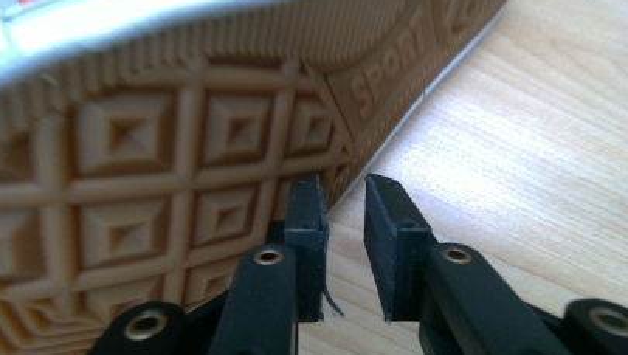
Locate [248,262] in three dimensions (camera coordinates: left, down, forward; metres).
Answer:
(0.013, 0.017, 0.068)

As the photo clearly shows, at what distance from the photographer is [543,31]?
0.504 feet

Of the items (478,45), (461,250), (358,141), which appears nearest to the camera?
(461,250)

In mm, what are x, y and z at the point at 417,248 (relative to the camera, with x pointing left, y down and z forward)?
(-23, 16, 73)

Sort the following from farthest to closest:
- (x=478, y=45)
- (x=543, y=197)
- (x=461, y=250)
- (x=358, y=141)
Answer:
(x=478, y=45) → (x=543, y=197) → (x=358, y=141) → (x=461, y=250)

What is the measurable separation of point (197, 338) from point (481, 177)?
11.9cm

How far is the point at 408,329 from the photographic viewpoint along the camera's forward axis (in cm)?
12.0

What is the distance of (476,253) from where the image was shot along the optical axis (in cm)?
6.9

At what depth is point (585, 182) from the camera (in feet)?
0.435

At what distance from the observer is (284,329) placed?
51 mm

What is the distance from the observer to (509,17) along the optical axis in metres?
0.156

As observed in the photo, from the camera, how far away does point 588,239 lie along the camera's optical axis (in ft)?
0.414

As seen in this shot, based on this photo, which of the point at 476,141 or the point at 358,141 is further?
the point at 476,141

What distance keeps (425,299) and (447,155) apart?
7.9 cm

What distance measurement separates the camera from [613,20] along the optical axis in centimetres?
15.4

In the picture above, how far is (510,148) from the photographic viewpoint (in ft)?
0.452

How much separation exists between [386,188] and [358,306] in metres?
0.052

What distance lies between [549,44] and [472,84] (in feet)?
0.141

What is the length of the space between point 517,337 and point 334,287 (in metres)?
0.082

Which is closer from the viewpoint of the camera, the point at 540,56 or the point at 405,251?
the point at 405,251

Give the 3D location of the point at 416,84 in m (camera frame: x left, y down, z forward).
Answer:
(-0.042, -0.038, 0.136)
